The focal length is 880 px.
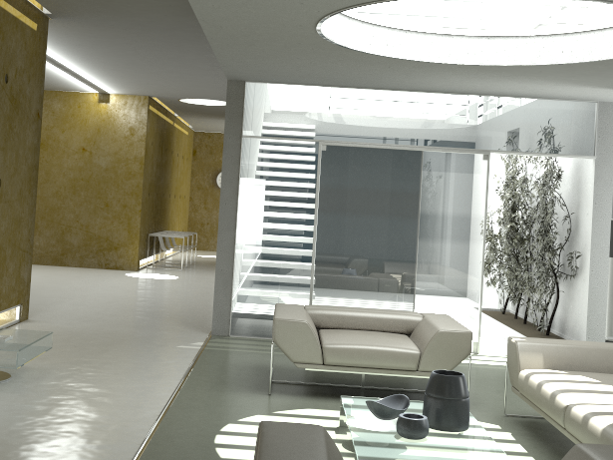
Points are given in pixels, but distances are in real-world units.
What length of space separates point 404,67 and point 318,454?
5335mm

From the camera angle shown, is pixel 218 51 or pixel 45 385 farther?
pixel 218 51

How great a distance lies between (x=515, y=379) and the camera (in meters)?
6.21

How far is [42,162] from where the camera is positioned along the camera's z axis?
53.7 ft

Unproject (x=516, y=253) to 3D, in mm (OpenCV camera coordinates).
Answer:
(2619, 291, 11226)

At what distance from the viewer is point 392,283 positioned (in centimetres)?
934

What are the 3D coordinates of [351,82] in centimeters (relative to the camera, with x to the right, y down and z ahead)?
(46, -150, 897)

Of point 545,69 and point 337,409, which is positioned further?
point 545,69

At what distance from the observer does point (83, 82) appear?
48.9 ft

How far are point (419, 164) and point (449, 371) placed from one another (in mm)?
4329

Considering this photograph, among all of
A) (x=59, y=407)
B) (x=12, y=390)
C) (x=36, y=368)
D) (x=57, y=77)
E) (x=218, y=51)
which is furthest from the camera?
(x=57, y=77)

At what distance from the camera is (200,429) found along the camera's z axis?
18.1ft

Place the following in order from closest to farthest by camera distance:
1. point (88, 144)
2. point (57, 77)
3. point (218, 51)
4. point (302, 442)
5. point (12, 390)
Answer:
point (302, 442), point (12, 390), point (218, 51), point (57, 77), point (88, 144)

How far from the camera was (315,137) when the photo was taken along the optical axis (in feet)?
30.6

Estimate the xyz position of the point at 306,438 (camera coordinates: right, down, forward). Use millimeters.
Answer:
(-2, 753, 3256)

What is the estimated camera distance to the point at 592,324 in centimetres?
943

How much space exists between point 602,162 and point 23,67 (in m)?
6.05

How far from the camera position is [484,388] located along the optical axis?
7492 millimetres

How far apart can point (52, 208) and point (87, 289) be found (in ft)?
13.5

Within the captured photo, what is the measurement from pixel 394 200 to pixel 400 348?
9.62ft

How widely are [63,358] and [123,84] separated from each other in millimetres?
8311

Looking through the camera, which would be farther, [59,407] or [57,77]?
[57,77]

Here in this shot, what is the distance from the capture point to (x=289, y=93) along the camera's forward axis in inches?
366
